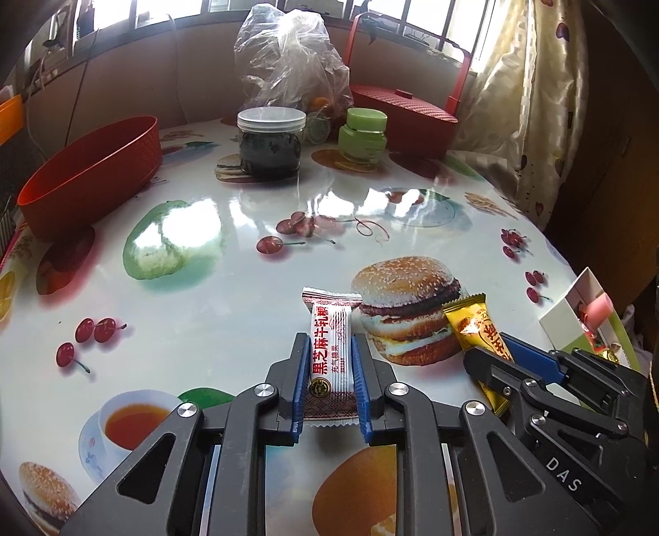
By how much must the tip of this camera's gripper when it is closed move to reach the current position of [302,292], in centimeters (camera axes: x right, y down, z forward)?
(-1.4, -2.6, 1.0)

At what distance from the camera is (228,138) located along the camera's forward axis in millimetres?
296

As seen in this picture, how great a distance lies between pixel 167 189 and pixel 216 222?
3.39 inches

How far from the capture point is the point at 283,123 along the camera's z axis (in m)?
0.20

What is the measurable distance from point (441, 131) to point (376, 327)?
345 mm

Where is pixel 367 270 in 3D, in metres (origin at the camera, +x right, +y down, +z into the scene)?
(0.028, -0.005, 0.175)

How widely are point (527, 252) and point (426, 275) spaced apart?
6.96 inches

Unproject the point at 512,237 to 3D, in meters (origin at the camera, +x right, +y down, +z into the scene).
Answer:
(0.226, -0.049, 0.247)

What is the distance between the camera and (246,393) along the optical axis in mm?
77

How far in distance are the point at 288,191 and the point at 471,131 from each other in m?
0.65

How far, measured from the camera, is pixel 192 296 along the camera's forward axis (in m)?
0.14

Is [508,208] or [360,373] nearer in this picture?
[360,373]

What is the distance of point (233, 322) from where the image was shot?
135 mm

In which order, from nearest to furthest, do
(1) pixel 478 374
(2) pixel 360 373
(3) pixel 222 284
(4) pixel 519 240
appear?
(2) pixel 360 373
(1) pixel 478 374
(3) pixel 222 284
(4) pixel 519 240

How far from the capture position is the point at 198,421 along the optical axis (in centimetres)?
6.2

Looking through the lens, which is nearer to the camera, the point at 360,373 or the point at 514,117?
the point at 360,373

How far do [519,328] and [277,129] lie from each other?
0.28 metres

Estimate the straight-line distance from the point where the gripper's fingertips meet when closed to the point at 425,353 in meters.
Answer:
0.06

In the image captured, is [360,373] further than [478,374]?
No

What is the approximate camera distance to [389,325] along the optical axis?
5.87 inches

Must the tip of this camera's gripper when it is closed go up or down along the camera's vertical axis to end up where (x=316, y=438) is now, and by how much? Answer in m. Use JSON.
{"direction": "down", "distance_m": 0.042}

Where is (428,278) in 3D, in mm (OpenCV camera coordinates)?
(76, 1, 179)

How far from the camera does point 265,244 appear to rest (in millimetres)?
176

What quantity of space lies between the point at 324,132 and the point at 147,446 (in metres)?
0.36

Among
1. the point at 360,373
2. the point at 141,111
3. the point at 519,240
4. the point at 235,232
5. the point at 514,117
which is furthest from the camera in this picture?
the point at 514,117

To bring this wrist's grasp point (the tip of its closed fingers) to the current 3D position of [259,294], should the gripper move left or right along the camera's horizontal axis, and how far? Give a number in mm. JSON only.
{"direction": "left", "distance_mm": 41}

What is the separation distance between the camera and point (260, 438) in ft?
0.22
